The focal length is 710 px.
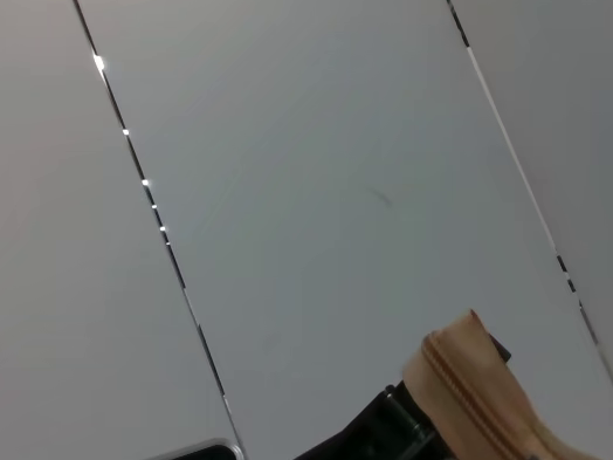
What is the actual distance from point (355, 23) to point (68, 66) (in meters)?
0.307

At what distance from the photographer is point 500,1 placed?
28.86 inches

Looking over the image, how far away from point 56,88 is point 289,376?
37.8 centimetres

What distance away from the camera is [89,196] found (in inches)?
28.70

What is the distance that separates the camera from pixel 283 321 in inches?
28.95

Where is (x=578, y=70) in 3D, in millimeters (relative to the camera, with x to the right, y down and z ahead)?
(261, -153, 673)

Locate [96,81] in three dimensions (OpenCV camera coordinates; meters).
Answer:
(-0.216, -0.153, 0.744)

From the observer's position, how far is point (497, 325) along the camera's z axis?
758mm

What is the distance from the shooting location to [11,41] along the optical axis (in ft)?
2.427

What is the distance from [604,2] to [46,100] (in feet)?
1.786

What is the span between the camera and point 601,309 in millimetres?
746

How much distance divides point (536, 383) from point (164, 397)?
38.8 centimetres

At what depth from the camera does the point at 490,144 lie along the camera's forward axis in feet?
2.572

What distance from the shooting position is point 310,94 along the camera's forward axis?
769mm

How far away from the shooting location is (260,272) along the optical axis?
73.9 centimetres

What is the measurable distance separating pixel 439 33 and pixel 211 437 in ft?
1.636

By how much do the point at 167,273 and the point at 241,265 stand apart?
0.074 m

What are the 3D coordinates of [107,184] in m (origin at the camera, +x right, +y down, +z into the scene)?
(-0.202, -0.046, 0.732)
